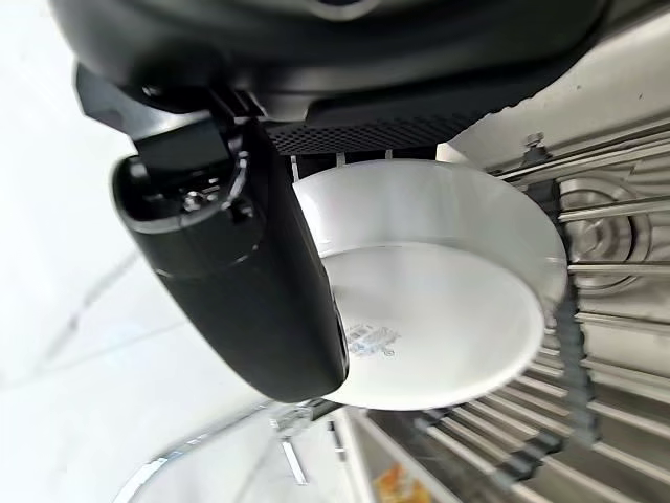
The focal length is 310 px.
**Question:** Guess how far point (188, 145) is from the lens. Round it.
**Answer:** About 2 in

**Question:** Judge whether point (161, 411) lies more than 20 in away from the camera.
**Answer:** No

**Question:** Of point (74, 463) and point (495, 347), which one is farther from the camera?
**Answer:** Point (74, 463)

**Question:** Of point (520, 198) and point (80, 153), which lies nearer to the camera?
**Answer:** Point (520, 198)

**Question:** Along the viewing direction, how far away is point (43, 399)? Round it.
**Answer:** About 14 in

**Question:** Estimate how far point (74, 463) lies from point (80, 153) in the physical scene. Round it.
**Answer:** About 14 in

